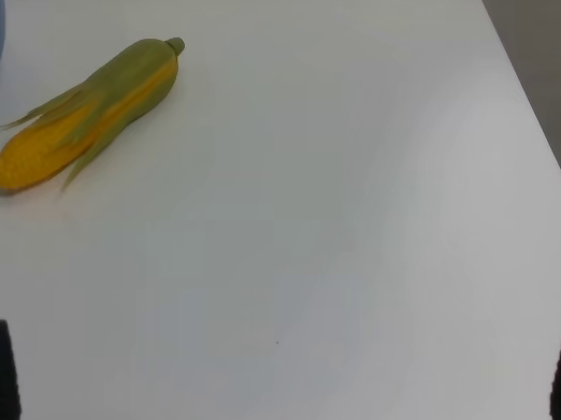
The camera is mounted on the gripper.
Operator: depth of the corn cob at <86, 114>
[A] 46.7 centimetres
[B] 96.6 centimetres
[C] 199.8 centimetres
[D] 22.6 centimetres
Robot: [A]
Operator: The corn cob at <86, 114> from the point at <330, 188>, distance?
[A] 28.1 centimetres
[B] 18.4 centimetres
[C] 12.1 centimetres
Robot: [B]
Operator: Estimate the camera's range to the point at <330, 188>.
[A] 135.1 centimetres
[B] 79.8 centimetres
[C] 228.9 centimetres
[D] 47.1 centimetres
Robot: [D]
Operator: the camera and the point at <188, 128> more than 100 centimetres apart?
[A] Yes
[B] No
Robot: [B]
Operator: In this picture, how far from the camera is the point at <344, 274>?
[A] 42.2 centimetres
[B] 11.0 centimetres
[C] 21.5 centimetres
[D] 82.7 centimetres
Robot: [A]
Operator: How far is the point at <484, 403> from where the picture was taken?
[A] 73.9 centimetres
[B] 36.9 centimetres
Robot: [B]
